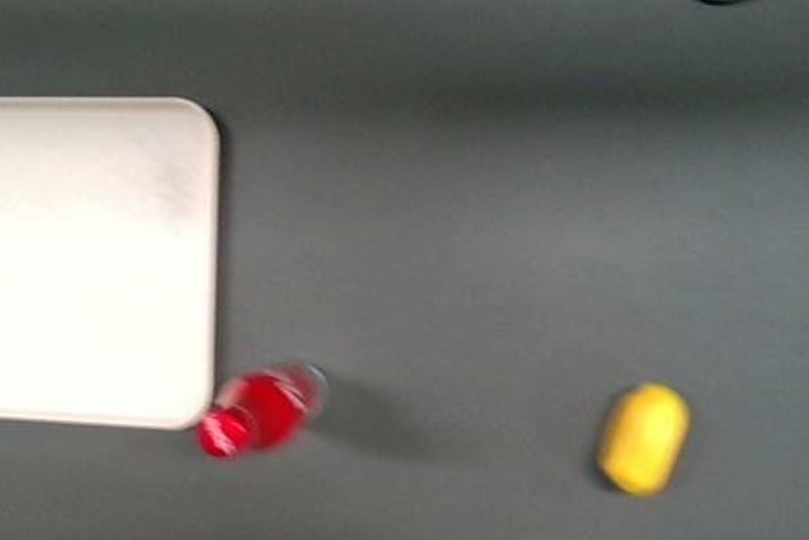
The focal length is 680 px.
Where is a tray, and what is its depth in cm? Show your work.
Pixel: (0, 257)
Endpoints: (1, 416), (4, 99)
Span in pixels = sqrt((4 - 1)^2 + (416 - 99)^2) = 317 px
Actual span ≈ 26.4 cm
Distance from the camera = focal length * actual span / span in pixels = 680 * 26.4 / 317 = 56.6 cm
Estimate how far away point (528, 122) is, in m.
0.519
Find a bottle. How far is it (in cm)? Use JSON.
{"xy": [250, 412], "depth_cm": 40.5}
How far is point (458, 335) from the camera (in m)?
0.533
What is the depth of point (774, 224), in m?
0.506
